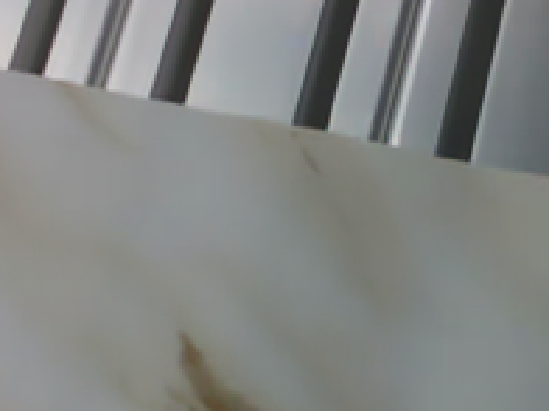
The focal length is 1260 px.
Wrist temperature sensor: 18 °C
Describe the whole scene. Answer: A whitish, marble-like surface with soft brown veining fills most of the view. Along the top is silvery metal with dark parallel grooves, meeting the pale surface at a slanted edge. The image is blurry, and no loose objects are lying on the surface.
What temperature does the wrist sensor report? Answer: The wrist sensor reports 18 °C.
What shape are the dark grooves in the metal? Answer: They are long, straight, narrow strips.
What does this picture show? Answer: It shows a blurry close-up of a pale, marble-patterned surface with brownish veins, next to silvery metal with dark grooves.
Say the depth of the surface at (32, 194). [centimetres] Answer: 33.8 cm.
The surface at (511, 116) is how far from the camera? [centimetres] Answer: 33.3 cm.
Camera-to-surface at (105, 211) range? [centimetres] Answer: 33.4 cm.
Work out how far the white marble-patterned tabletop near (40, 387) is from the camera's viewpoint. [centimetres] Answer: 32.0 cm.
